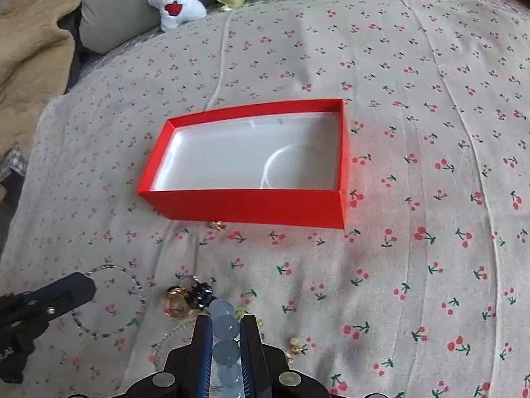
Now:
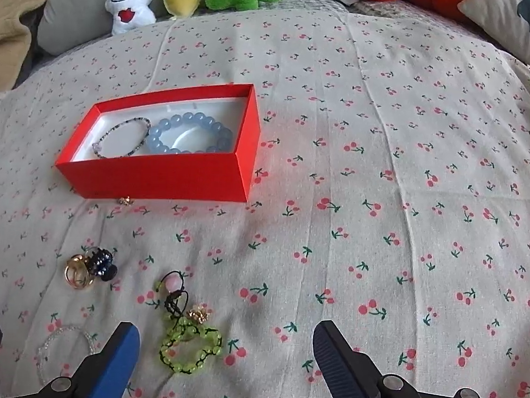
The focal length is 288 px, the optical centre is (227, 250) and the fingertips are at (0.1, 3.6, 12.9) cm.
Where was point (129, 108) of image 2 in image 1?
[207, 123]
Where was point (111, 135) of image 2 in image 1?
[192, 154]
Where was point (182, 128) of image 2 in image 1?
[271, 147]
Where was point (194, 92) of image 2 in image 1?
[278, 107]
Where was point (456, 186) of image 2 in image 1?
out of view
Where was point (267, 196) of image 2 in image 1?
[364, 222]
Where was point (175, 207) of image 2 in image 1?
[272, 234]
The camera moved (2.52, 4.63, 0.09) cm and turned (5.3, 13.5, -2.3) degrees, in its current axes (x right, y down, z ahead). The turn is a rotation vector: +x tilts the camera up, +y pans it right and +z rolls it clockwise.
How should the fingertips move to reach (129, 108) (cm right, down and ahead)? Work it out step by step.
Match in image 1: (207, 123)
Lens distortion: too large to triangulate
Depth ~ 26.4 cm
Right of the camera ~ -10.2 cm
Down from the camera ~ -14.9 cm
Offset = (right, down, depth) - fingertips = (-10.2, -14.9, 26.4) - (0.1, 3.6, 12.9) = (-10.3, -18.5, 13.5) cm
Between the fingers? no
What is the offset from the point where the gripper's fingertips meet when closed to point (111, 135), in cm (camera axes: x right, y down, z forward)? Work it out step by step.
Match in image 1: (192, 154)
Lens distortion: too large to triangulate
Depth ~ 26.1 cm
Right of the camera ~ -11.8 cm
Down from the camera ~ -11.8 cm
Offset = (right, down, depth) - fingertips = (-11.8, -11.8, 26.1) - (0.1, 3.6, 12.9) = (-11.9, -15.4, 13.2) cm
Between the fingers? no
